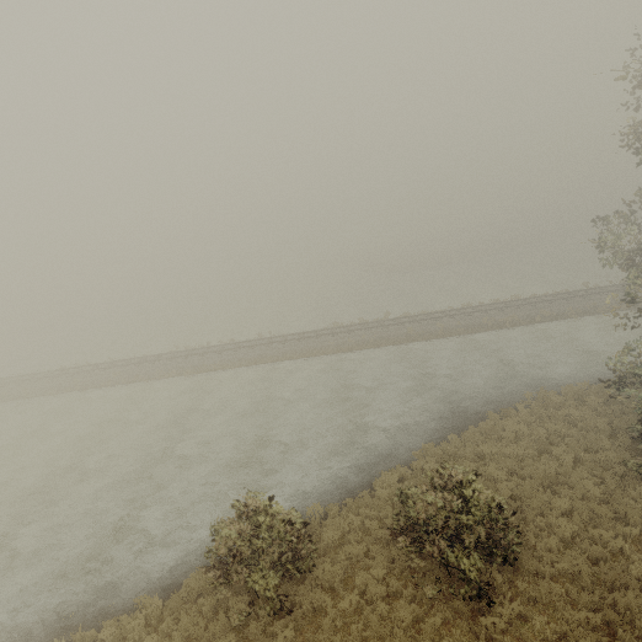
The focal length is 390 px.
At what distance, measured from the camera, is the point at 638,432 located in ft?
50.4

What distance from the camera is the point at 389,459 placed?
17280 millimetres

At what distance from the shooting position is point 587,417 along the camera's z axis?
18.0 metres

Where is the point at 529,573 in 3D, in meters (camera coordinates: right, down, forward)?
(5.71, 6.96, 11.19)

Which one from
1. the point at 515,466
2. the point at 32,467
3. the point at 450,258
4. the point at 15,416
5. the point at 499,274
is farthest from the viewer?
the point at 450,258

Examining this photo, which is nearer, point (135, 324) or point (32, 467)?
point (32, 467)

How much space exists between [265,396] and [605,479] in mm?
17823

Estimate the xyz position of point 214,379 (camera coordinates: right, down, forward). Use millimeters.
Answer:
(-8261, 4520, 29999)

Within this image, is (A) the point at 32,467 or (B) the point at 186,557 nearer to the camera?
(B) the point at 186,557

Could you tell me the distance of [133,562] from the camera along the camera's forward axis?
13541 millimetres

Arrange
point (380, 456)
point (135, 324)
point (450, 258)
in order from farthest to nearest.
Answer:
1. point (450, 258)
2. point (135, 324)
3. point (380, 456)

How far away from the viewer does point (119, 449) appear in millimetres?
21505

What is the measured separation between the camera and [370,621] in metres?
10.5

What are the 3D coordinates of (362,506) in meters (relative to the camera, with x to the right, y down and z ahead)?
(1.43, 6.61, 14.18)

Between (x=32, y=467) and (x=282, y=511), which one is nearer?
(x=282, y=511)

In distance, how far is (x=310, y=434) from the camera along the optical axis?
2030cm

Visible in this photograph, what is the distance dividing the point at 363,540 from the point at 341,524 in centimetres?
85

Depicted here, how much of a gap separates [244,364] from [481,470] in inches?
797

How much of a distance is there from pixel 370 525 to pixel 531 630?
4.88 metres

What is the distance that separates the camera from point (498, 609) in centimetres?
993
